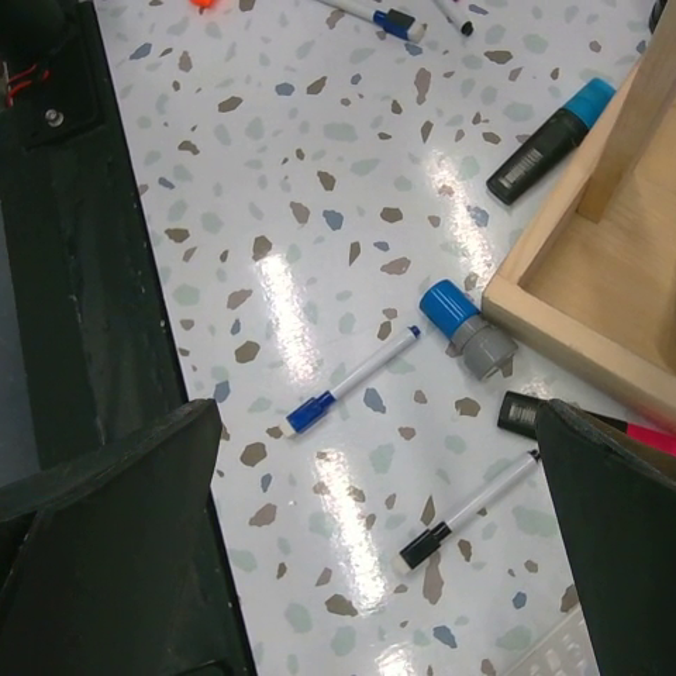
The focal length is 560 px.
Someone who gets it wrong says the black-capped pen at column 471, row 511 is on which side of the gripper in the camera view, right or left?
left
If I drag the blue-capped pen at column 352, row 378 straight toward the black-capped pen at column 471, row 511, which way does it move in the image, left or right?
right
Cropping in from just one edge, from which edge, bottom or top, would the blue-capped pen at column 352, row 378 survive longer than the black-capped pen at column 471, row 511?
bottom
